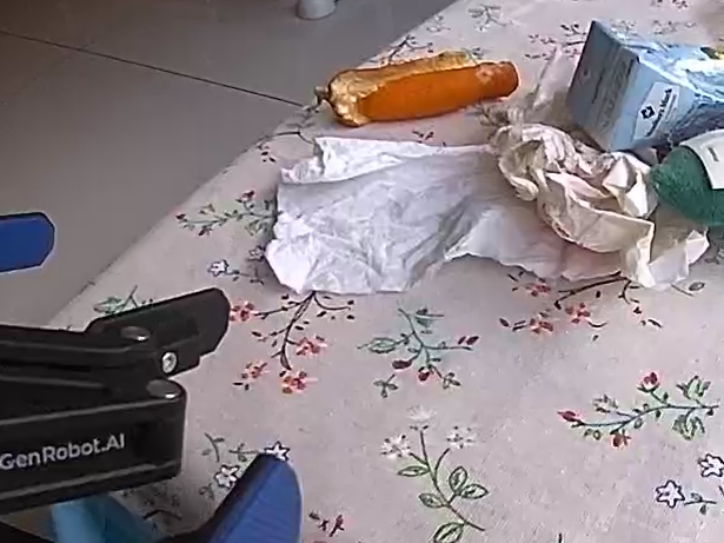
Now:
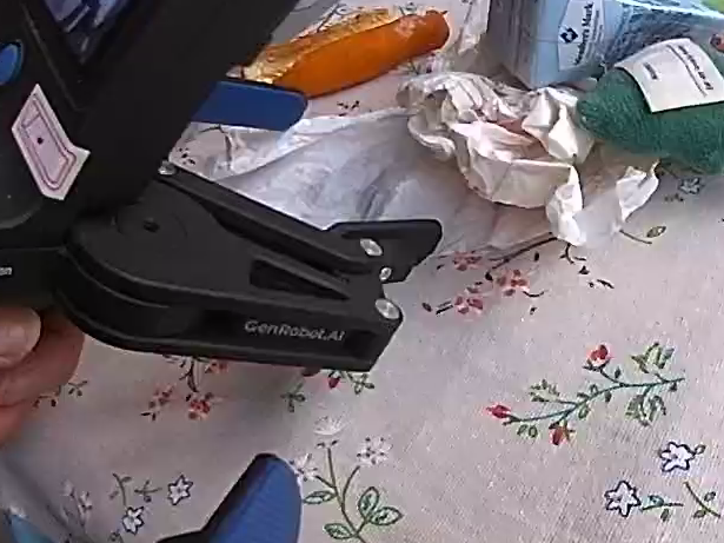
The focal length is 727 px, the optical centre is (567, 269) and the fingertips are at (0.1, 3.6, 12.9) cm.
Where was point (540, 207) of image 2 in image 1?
[615, 253]
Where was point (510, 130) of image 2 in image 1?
[590, 184]
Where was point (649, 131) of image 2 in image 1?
[708, 203]
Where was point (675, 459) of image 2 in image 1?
[711, 468]
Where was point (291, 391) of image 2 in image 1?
[384, 380]
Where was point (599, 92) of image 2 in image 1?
[669, 164]
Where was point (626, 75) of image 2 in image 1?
[692, 154]
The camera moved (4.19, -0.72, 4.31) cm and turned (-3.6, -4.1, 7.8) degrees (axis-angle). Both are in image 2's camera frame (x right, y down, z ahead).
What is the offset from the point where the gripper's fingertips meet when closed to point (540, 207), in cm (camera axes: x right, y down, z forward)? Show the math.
Same point in image 1: (615, 253)
Lens distortion: small
Corrected for the turn = (615, 253) rotated by (3.6, 4.1, -7.8) degrees = (662, 197)
Shift in x = 662 − 540 = 122 px
Pixels from centre = 662 − 567 = 95 px
Depth = (focal length × move right − pixels from centre × move ahead) / shift = (727 × 4.19 − 95 × 4.31) / 122 = (3046.13 − 409.45) / 122 = 2636.68 / 122 = 21.6 cm
Right of the camera = (x − centre x) × depth / focal length = (540 − 567) × 21.6 / 727 = -0.8 cm
Down from the camera = (y − centre y) × depth / focal length = (207 − 269) × 21.6 / 727 = -1.8 cm
From the fingertips = (right, down, depth) − fingertips = (-0.8, -1.8, 21.6) − (0.1, 3.6, 12.9) = (-0.9, -5.4, 8.7) cm
Would closing now pinch that exact spot? no
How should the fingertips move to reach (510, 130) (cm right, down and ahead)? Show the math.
Same point in image 1: (590, 184)
Lens distortion: small
Corrected for the turn = (590, 184) rotated by (3.6, 4.1, -7.8) degrees = (628, 131)
Shift in x = 628 − 510 = 118 px
Pixels from centre = 628 − 567 = 61 px
Depth = (focal length × move right − pixels from centre × move ahead) / shift = (727 × 4.19 − 61 × 4.31) / 118 = (3046.13 − 262.91) / 118 = 2783.22 / 118 = 23.6 cm
Right of the camera = (x − centre x) × depth / focal length = (510 − 567) × 23.6 / 727 = -1.9 cm
Down from the camera = (y − centre y) × depth / focal length = (130 − 269) × 23.6 / 727 = -4.5 cm
From the fingertips = (right, down, depth) − fingertips = (-1.9, -4.5, 23.6) − (0.1, 3.6, 12.9) = (-2.0, -8.1, 10.7) cm
Would closing now pinch that exact spot? no
